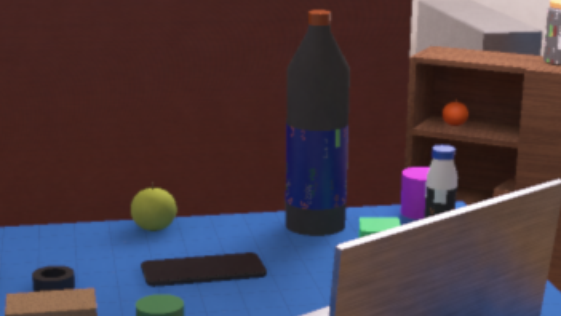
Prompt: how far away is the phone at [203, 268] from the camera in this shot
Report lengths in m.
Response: 1.45 m

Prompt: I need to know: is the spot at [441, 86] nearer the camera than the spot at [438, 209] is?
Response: no

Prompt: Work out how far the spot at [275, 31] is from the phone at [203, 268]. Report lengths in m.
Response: 0.64 m

